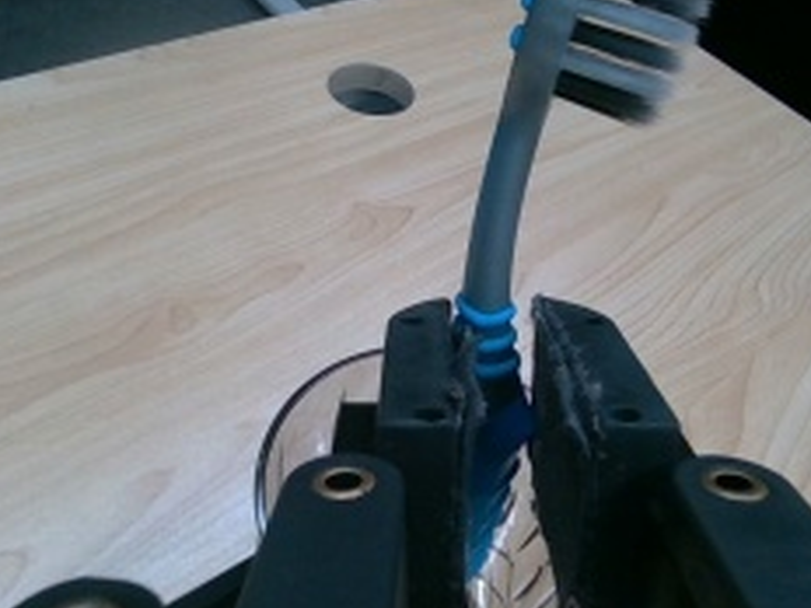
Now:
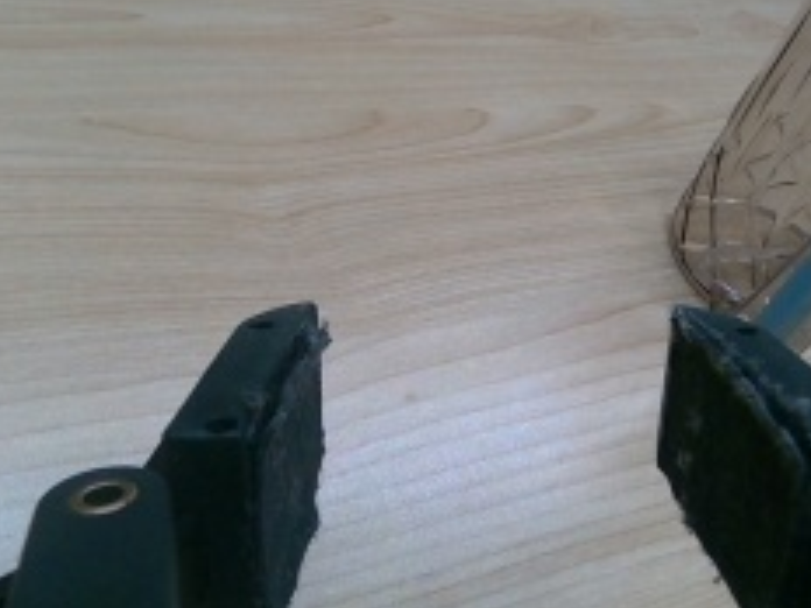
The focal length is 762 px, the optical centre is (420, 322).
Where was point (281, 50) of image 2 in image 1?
out of view
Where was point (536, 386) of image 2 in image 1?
out of view
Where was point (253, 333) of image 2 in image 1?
on the gripper
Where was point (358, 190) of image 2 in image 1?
out of view
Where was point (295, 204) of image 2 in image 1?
out of view
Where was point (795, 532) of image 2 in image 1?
on the gripper
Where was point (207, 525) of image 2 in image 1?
on the gripper
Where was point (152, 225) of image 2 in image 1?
out of view
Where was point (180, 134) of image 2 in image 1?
out of view
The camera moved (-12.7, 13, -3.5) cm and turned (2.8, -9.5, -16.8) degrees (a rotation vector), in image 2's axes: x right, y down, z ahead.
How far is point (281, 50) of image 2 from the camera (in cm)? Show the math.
In image 1: out of view, so can't triangulate
Estimated depth ~ 28.1 cm
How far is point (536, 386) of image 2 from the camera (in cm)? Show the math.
In image 1: out of view, so can't triangulate
Estimated depth ~ 21.5 cm
